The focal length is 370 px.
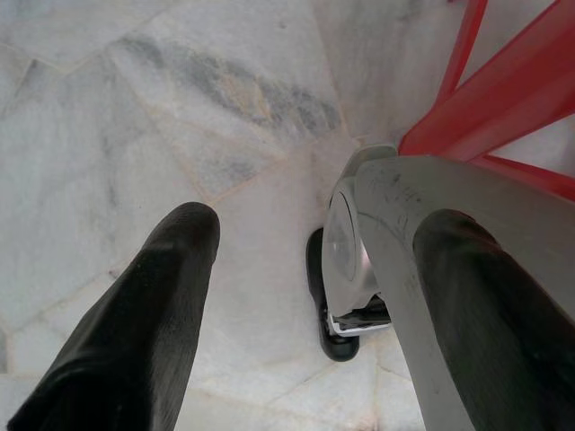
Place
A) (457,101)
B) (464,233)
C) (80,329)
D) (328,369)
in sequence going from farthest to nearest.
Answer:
(328,369) > (457,101) > (464,233) > (80,329)

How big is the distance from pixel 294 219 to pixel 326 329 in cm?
17.7

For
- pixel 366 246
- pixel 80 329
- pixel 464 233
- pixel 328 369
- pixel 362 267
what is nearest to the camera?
pixel 80 329

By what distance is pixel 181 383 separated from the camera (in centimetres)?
7.2

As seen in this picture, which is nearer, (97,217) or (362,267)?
(362,267)

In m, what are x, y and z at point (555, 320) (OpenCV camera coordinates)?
(0.044, 0.018, 0.061)

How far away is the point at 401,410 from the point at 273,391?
204 millimetres

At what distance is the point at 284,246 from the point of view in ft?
1.902

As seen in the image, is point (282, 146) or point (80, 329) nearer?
point (80, 329)

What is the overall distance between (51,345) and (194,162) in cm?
37.4

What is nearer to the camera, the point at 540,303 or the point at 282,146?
the point at 540,303

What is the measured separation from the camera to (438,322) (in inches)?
3.27

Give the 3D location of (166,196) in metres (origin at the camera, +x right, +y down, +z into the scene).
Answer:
(-0.200, -0.031, 0.587)

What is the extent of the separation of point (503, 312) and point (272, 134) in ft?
1.791

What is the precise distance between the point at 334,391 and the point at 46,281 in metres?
0.498

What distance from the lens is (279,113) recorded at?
1.922 feet

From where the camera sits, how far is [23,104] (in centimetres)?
60.8

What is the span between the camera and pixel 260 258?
0.580 metres

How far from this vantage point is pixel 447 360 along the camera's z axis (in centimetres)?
7.8

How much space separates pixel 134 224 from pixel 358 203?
1.528ft

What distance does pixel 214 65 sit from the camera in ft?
1.946

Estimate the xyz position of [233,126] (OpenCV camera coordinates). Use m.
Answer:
(-0.093, -0.144, 0.588)

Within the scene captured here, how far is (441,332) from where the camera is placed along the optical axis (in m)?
0.081
